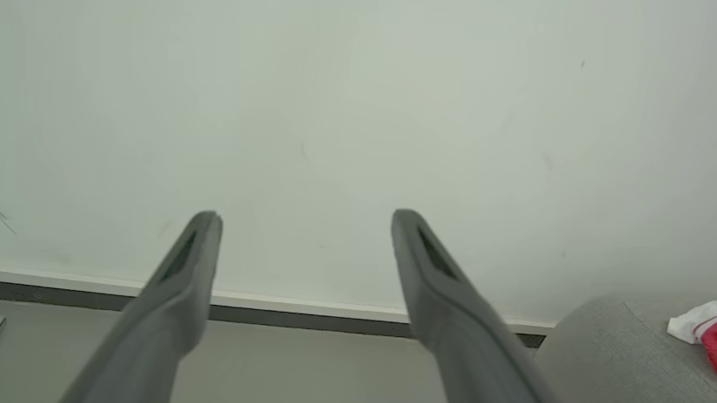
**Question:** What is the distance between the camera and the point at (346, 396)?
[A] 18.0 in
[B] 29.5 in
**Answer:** [B]

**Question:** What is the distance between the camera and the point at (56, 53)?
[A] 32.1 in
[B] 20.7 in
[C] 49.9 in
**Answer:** [B]

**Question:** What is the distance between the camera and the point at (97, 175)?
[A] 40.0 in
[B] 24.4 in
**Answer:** [B]

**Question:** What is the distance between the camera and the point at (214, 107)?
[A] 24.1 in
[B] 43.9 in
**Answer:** [A]

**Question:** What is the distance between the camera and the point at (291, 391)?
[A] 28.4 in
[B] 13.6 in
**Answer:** [A]

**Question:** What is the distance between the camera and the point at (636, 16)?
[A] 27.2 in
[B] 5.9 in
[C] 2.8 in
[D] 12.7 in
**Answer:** [A]

